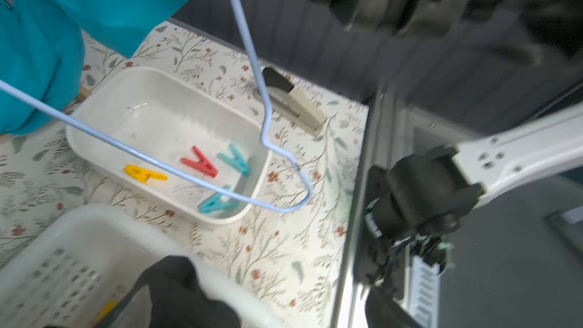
| sideways offset of the red clothespin at pixel (202, 165) from fingertips | Left: 3.1in |
| the teal clothespin at pixel (236, 162) lateral position vs fingertips | Left: 1.1in |
| fingertips to the white tray at pixel (148, 109) along approach axis | 13.2in |
